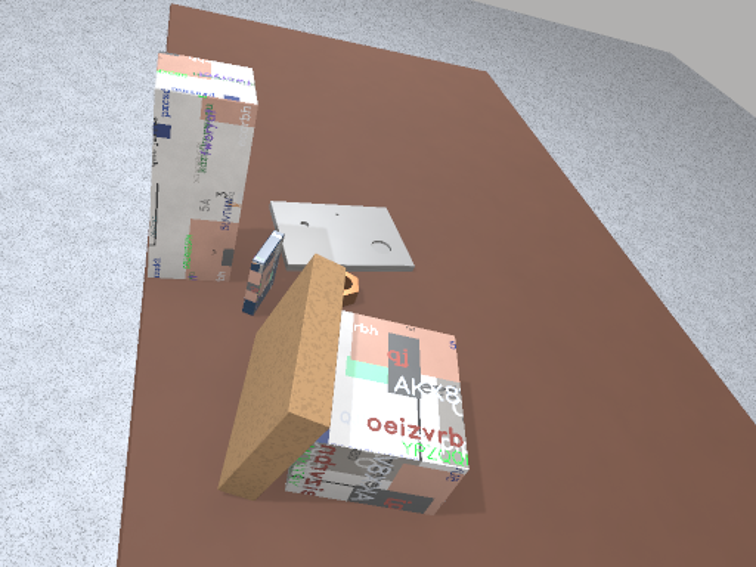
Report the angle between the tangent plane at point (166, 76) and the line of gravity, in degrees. 90 deg
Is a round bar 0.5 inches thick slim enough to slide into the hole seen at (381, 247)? Yes
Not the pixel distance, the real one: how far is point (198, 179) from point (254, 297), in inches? 4.2 inches
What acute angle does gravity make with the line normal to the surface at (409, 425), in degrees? 0 deg
